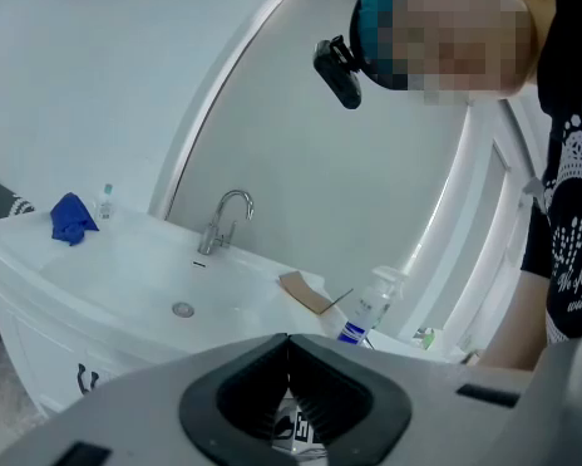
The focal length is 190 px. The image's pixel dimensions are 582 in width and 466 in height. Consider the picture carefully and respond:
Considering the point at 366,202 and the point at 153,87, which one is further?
the point at 366,202

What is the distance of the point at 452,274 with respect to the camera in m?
1.440

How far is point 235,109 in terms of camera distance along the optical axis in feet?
2.557

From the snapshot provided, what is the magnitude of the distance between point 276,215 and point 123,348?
31.08 inches

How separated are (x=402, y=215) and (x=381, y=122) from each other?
59.3cm

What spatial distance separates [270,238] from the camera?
95.1 cm

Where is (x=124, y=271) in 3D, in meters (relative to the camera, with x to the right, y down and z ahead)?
(-0.446, 0.099, 0.402)

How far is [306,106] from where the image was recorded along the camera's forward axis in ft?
2.799

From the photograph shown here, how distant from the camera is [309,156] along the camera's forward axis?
0.913 meters

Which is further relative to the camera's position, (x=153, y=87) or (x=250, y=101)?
(x=250, y=101)

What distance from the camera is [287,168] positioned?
900mm

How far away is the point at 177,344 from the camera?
35.4 centimetres

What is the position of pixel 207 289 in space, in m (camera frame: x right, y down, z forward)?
(-0.262, 0.176, 0.547)

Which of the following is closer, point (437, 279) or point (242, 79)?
point (242, 79)

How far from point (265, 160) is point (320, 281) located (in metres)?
0.617

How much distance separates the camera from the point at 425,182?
1152 millimetres

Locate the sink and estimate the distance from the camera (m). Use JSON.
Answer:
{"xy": [141, 279], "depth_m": 0.428}

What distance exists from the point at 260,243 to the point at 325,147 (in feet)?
1.938
